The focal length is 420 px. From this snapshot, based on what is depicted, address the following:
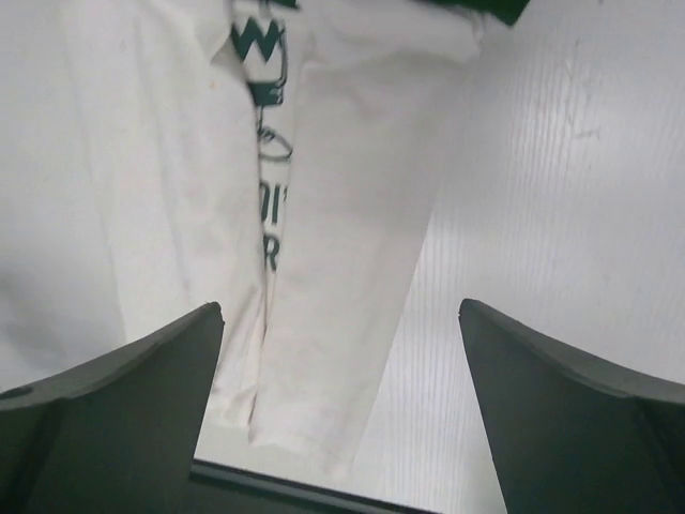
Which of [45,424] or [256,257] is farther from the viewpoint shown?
[256,257]

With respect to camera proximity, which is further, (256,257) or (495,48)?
(256,257)

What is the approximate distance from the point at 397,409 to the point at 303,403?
0.277 ft

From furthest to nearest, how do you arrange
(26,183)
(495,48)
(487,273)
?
(26,183)
(487,273)
(495,48)

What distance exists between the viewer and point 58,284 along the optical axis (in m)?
0.380

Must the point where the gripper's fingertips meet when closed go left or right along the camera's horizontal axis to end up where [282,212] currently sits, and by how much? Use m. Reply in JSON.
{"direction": "left", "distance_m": 0.043}

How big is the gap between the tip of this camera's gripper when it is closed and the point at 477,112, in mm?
153

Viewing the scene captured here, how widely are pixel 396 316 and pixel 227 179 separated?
0.513 ft

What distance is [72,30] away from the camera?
0.273 metres

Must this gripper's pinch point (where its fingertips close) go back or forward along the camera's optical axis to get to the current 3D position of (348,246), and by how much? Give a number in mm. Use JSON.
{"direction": "forward", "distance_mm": 140}

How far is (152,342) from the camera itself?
0.339 feet

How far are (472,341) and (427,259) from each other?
143 millimetres

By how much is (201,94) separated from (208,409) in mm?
290

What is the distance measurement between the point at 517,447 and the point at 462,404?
23.8cm

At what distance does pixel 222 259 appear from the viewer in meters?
0.317

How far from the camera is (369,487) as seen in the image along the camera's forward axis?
1.292ft

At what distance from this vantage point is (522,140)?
0.760ft

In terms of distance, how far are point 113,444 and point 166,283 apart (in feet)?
0.928

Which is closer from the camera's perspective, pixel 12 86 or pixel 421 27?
pixel 421 27

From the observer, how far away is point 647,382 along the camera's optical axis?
0.076 m

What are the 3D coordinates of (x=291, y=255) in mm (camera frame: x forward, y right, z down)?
(302, -39, -4)

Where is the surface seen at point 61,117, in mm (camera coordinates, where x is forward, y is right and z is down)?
(304, -212, -107)

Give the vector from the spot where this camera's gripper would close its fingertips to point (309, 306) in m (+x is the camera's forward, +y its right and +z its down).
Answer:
(0.168, -0.026, 0.017)

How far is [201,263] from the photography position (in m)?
0.323

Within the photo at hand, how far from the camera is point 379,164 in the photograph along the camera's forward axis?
263 mm

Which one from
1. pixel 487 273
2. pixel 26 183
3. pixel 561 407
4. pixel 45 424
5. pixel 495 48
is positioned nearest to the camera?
pixel 45 424

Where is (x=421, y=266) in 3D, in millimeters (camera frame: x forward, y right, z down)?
(281, 51, 3)
